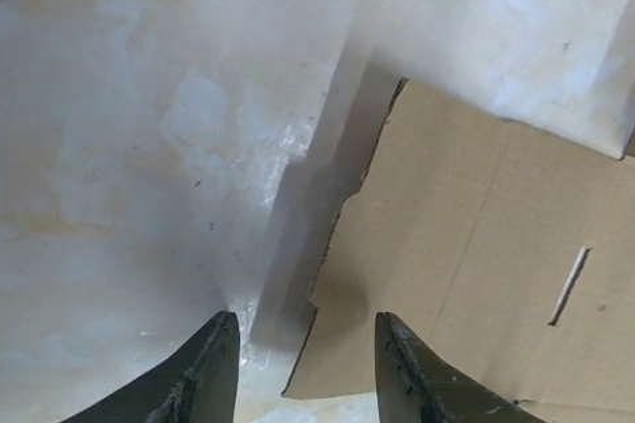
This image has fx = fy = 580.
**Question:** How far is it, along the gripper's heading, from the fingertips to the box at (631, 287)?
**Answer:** About 0.048 metres

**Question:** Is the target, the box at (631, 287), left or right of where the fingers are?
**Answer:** Right

